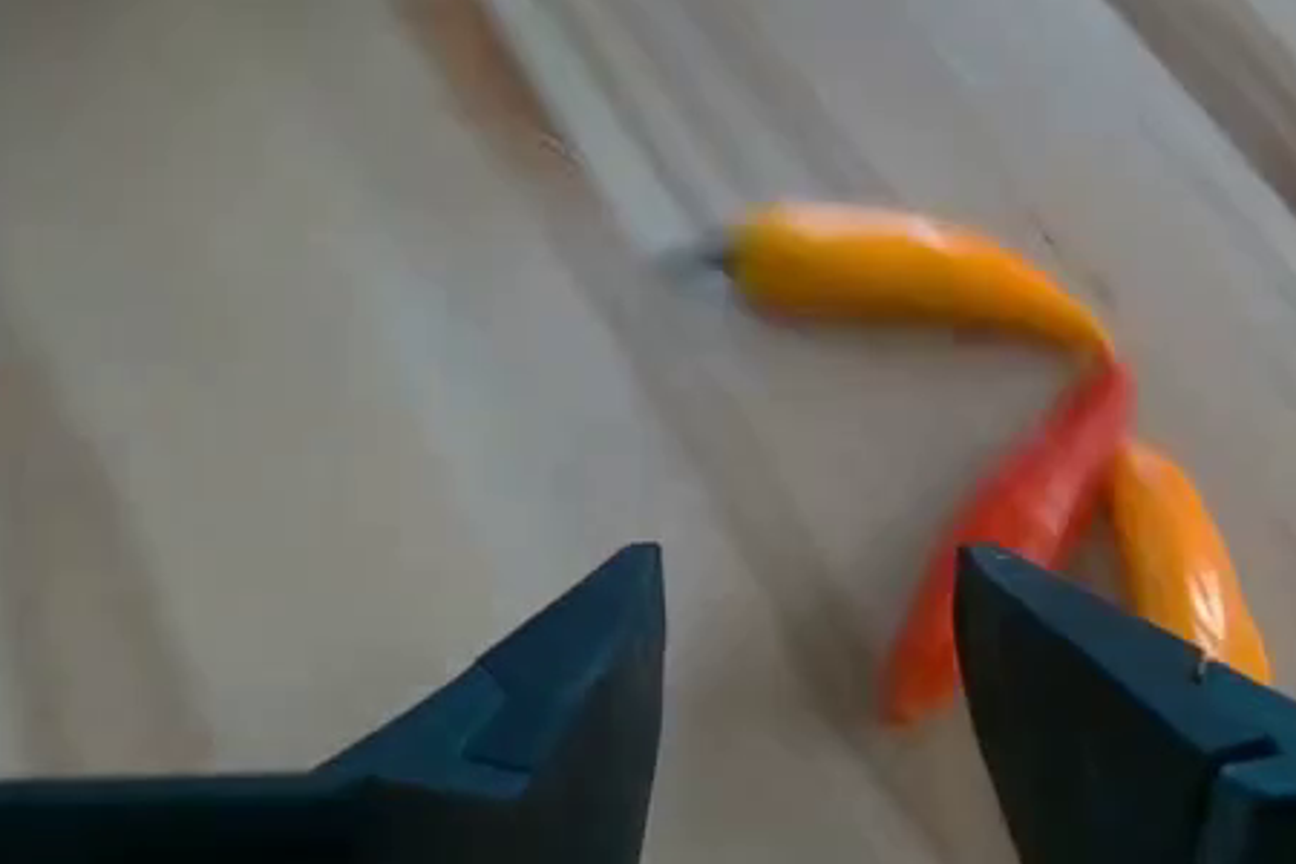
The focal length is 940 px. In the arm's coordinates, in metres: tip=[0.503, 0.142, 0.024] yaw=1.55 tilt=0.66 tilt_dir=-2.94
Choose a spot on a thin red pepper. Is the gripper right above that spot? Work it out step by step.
Thin red pepper: at (1012, 522)
Spot straight below the gripper: (845, 600)
Gap right in the image ≈ 0.023 m
Gap up in the image ≈ 0.008 m
Image right, in the arm's axes = (cos(yaw), sin(yaw)) = (cos(1.55), sin(1.55)) = (0.021, 1.000)
Image up, in the arm's axes = (-sin(yaw), cos(yaw)) = (-1.000, 0.021)
Move = gap right * image right + gap up * image up = 0.023 * (0.021, 1.000) + 0.008 * (-1.000, 0.021) = (-0.008, 0.023) m
Target = tip + move = (0.503, 0.142) + (-0.008, 0.023) = (0.495, 0.165) m
Distance to move = sqrt((-0.008)^2 + 0.023^2) = 0.024 m
Lined up (within 0.02 m)? 0.024 >= 0.02, so no
